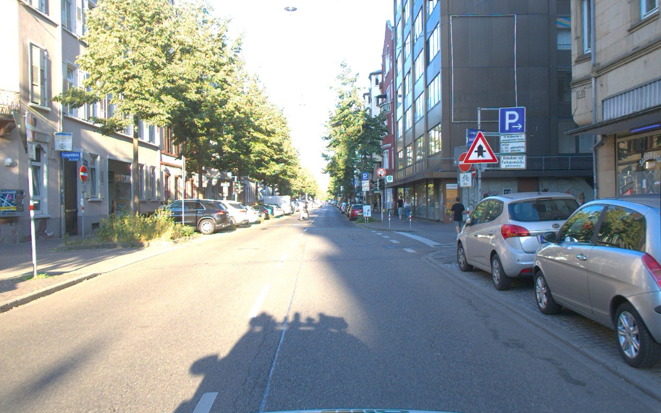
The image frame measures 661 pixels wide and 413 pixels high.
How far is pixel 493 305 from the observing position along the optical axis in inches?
330

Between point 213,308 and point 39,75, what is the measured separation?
20.6 metres

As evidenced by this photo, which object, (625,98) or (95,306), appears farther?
(625,98)

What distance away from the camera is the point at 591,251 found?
614cm

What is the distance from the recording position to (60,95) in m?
22.6

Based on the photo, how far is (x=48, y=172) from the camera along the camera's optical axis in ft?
81.7

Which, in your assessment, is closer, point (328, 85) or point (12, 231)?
point (12, 231)

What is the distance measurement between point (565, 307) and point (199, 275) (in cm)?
734

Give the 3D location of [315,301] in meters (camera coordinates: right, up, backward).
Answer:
(-0.31, -1.44, -8.51)

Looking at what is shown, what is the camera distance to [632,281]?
5200mm

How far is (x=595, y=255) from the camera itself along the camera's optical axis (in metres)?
5.88

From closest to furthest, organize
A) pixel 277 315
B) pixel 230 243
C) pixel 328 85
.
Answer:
pixel 277 315 < pixel 230 243 < pixel 328 85

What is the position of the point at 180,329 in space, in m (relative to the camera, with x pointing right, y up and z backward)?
(-1.88, -1.46, -6.74)

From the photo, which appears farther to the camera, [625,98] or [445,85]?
[445,85]

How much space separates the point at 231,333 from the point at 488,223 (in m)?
5.95

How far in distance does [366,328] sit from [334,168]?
61.8m

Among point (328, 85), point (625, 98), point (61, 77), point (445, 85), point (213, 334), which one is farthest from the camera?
point (328, 85)

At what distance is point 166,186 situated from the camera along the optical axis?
4384cm

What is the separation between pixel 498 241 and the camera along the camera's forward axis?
9.67 metres

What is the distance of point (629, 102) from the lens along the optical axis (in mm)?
13074

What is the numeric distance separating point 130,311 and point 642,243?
6.53m

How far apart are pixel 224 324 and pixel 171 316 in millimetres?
1026

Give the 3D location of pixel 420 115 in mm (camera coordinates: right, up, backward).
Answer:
(6726, 6613, -44110)
